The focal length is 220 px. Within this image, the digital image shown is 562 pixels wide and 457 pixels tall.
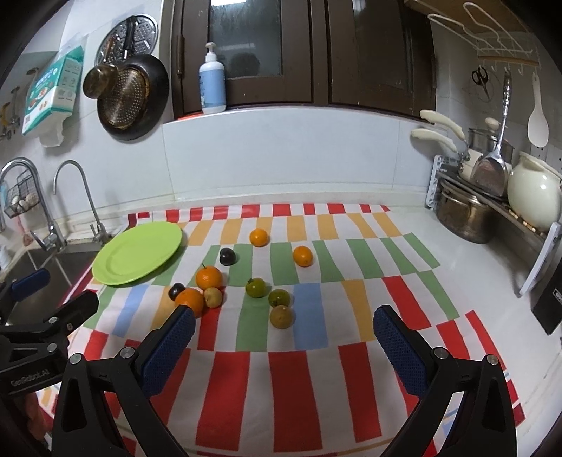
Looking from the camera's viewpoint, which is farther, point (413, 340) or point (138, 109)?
point (138, 109)

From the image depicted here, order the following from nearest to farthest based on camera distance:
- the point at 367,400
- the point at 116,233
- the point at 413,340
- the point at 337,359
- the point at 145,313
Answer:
the point at 413,340 < the point at 367,400 < the point at 337,359 < the point at 145,313 < the point at 116,233

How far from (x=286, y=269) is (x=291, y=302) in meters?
0.071

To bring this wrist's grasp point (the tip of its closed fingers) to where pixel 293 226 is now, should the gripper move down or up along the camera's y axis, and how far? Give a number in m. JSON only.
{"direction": "up", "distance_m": 0.068}

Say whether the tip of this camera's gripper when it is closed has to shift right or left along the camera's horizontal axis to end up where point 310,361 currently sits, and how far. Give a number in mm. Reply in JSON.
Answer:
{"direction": "right", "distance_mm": 27}

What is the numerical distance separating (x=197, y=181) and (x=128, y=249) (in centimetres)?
23.4

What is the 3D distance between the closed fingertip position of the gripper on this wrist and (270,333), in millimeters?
136

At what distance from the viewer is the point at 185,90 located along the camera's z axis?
412mm

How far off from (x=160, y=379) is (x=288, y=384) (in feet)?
0.533

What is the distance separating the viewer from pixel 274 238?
42.0cm

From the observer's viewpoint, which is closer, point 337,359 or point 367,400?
point 367,400

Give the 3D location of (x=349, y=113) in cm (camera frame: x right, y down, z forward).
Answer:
(15.0, -29.8, 42.4)

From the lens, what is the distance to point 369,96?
0.450m

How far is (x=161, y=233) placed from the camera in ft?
1.411

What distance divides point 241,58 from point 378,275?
22.86 inches

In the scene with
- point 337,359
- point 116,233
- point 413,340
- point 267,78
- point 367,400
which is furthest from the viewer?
point 116,233

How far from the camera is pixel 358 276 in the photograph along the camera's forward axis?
1.058 ft

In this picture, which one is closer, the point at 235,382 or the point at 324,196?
the point at 235,382

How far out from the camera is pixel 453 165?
0.453m

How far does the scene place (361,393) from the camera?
0.560 feet

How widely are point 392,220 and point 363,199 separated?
9.9cm

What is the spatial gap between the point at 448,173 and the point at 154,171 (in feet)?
2.532

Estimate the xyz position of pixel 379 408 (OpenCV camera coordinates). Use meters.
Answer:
(0.094, 0.165, 0.152)

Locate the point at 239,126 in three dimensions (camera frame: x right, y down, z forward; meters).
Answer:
(-0.101, -0.258, 0.428)

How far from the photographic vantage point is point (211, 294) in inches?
10.58

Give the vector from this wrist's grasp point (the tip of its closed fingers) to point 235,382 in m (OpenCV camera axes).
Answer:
(-0.052, 0.110, 0.058)

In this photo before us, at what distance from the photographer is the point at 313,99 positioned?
460 mm
